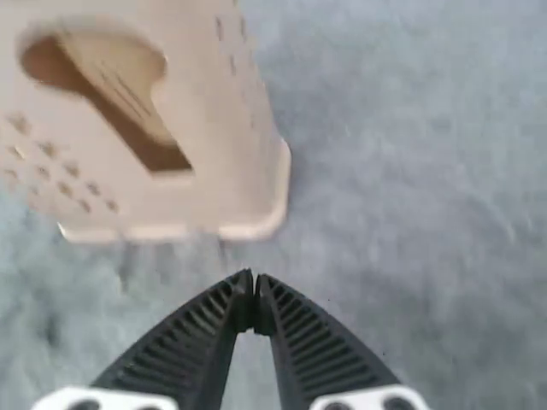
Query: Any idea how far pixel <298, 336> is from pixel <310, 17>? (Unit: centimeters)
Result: 23.9
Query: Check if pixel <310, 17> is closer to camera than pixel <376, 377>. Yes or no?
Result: no
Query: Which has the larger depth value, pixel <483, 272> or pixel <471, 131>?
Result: pixel <471, 131>
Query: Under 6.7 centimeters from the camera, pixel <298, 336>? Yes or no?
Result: no
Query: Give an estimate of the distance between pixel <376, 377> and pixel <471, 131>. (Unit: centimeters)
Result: 15.9
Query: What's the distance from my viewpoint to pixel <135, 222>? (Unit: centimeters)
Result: 21.6
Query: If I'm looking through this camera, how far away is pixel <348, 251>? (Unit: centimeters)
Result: 18.7
